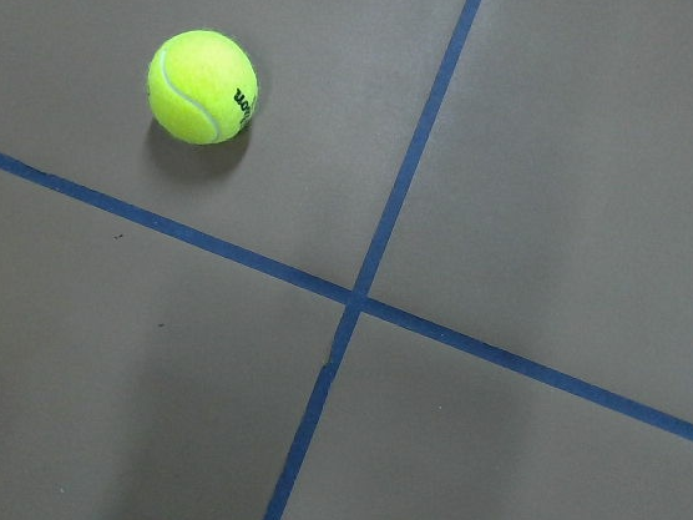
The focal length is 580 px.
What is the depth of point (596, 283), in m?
0.375
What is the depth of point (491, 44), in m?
0.406
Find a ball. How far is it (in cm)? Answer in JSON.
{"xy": [202, 77], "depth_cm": 32.8}
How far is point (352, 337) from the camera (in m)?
0.364
